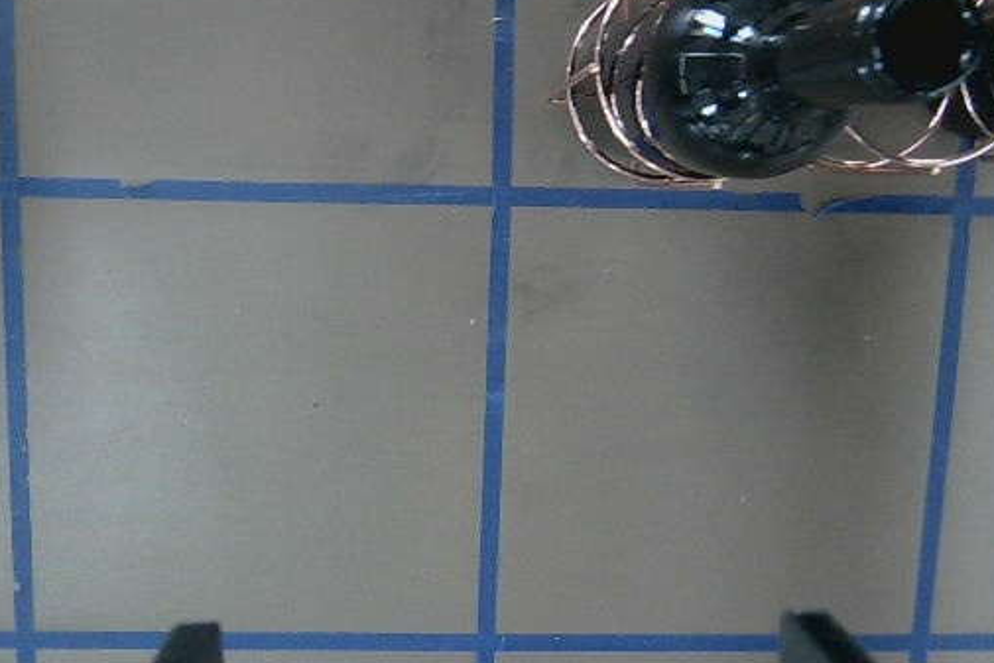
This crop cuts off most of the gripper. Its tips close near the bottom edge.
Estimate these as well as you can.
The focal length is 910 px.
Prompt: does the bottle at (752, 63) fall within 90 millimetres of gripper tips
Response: no

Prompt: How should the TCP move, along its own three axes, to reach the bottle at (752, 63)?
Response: right by 86 millimetres, up by 119 millimetres and forward by 127 millimetres

